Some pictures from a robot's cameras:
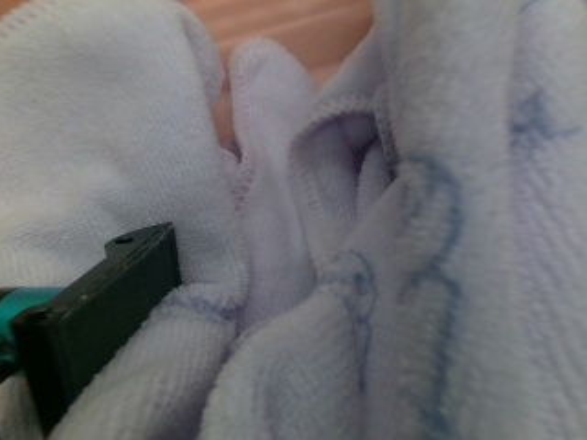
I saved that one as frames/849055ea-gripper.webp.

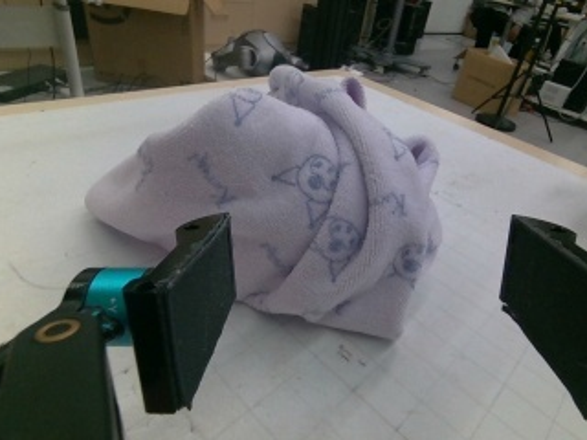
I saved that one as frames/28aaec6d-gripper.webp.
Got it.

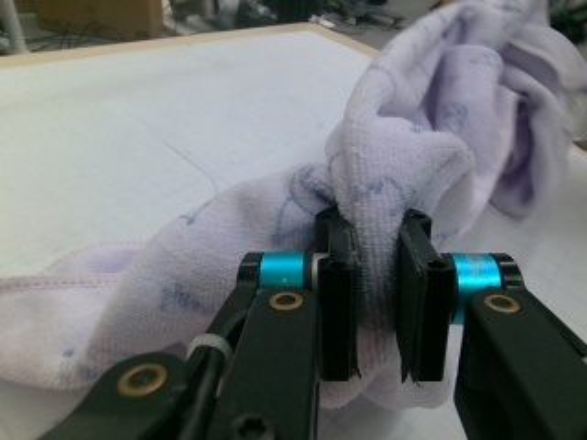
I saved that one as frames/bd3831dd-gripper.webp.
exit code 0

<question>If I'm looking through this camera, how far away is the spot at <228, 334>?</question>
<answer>68mm</answer>
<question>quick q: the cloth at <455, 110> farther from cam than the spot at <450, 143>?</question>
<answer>yes</answer>
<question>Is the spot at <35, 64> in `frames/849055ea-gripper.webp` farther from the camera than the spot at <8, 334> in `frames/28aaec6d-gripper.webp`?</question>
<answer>no</answer>
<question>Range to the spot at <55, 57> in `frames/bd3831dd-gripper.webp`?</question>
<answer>375mm</answer>
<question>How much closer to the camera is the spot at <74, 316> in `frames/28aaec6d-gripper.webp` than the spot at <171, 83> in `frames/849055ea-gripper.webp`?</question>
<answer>42mm</answer>
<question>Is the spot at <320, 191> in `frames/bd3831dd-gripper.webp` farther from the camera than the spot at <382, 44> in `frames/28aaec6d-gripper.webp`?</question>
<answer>no</answer>
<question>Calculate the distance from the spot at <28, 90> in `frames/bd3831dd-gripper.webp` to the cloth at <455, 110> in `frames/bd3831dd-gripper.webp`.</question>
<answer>307mm</answer>
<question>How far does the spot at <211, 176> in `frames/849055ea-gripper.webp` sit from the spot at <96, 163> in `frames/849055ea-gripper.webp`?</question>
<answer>30mm</answer>
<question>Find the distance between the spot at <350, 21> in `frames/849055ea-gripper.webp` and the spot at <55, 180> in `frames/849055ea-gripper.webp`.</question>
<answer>110mm</answer>
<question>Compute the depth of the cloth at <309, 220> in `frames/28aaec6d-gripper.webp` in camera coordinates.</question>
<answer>176mm</answer>
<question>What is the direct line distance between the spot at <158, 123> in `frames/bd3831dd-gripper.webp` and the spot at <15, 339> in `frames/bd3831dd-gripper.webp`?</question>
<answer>209mm</answer>
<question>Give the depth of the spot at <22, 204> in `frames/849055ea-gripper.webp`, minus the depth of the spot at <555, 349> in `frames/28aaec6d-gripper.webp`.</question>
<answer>33mm</answer>
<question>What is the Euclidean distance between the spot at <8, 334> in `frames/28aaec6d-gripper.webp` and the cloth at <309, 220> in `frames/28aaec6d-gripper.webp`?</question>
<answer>138mm</answer>
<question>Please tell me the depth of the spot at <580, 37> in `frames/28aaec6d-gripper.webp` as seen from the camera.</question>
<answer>2733mm</answer>
